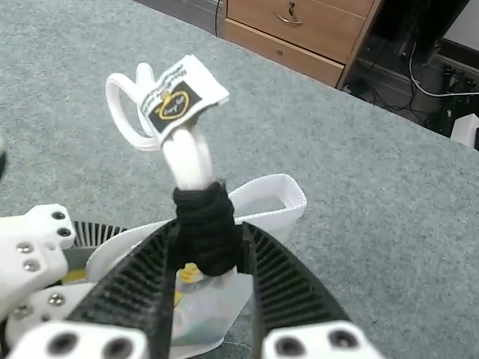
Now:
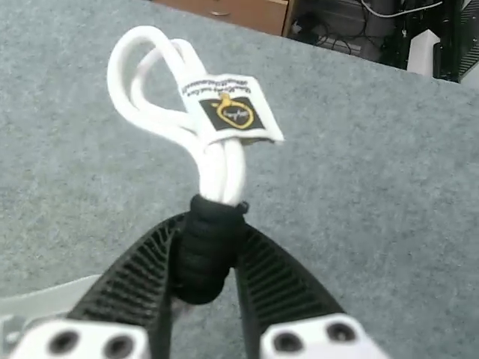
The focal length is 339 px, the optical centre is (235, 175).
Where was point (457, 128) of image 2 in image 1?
out of view
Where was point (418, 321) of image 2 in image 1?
out of view
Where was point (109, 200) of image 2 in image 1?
hidden
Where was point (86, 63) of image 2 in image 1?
hidden
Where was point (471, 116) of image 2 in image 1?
out of view
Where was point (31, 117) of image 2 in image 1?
hidden
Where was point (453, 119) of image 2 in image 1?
out of view
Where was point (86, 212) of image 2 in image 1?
hidden
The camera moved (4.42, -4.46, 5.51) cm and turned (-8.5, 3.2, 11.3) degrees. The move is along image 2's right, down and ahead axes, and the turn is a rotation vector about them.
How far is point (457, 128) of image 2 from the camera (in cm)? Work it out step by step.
Match in image 1: out of view, so can't triangulate
Estimated depth ≈ 38.0 cm
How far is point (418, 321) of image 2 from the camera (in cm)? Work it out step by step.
Match in image 1: out of view, so can't triangulate
Estimated depth ≈ 31.6 cm
